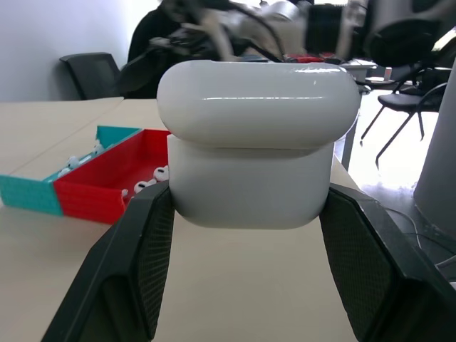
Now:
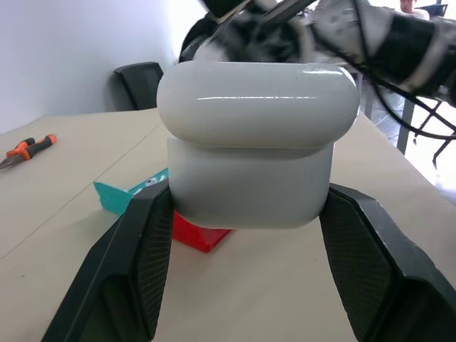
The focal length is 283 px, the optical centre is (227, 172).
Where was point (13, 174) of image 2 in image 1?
out of view
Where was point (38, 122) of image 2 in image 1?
out of view
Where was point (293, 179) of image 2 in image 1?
moved
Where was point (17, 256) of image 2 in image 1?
out of view
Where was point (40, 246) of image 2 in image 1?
out of view
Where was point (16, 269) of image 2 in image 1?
out of view
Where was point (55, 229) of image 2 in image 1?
out of view
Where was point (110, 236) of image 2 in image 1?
on the gripper
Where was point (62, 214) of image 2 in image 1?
out of view
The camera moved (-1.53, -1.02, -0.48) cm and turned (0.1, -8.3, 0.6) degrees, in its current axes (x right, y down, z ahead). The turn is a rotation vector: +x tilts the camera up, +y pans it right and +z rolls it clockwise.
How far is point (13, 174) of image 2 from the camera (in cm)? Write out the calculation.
Match in image 1: out of view, so can't triangulate
Estimated depth ≈ 46.9 cm
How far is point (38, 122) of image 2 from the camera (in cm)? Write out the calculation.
Match in image 1: out of view, so can't triangulate
Estimated depth ≈ 81.6 cm
